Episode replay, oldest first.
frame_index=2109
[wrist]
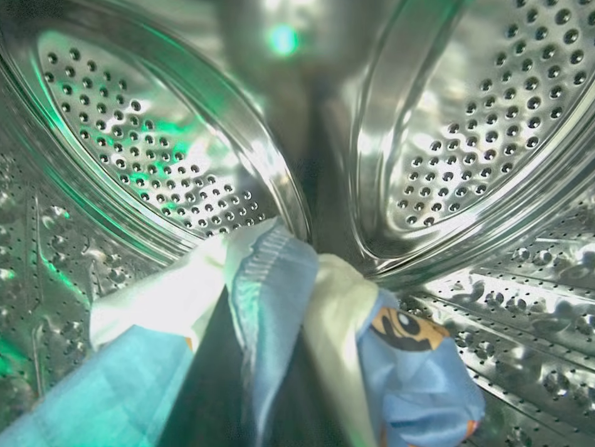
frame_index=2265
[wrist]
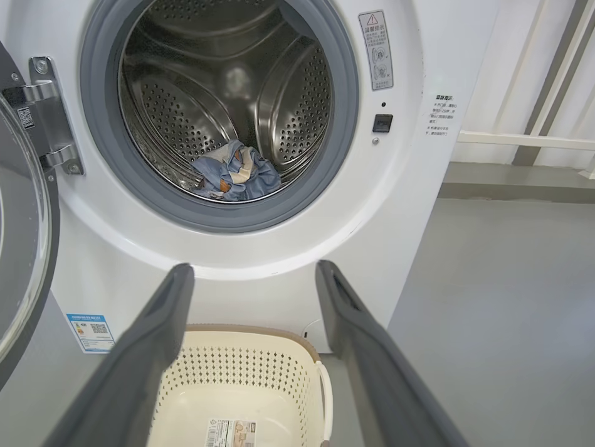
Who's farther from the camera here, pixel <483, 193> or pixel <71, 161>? Between pixel <483, 193> and pixel <71, 161>, the greater distance from the camera belongs to pixel <483, 193>.
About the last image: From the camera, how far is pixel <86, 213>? Along the camera's viewing axis, pixel <86, 213> is 15.6 inches out.
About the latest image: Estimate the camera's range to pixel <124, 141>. The range from the camera to pixel <124, 141> is 15.8 inches.
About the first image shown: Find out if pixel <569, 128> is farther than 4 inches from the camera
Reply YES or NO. YES.
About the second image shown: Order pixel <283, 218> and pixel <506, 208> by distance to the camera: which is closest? For pixel <283, 218> versus pixel <506, 208>, closer to the camera is pixel <283, 218>.
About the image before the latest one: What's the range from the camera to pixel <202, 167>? Measured from the camera, pixel <202, 167> is 11.9 inches away.
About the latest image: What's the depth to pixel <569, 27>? From the lens, pixel <569, 27> is about 46.6 inches away.
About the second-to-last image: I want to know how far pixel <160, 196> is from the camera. Along the camera's viewing axis, pixel <160, 196> is 12.8 inches out.
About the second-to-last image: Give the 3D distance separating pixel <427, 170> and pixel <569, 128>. The 3D distance between pixel <427, 170> and pixel <569, 128> comes to 4.2 inches.
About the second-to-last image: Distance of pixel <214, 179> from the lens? Pixel <214, 179> lies at roughly 12.3 inches from the camera.
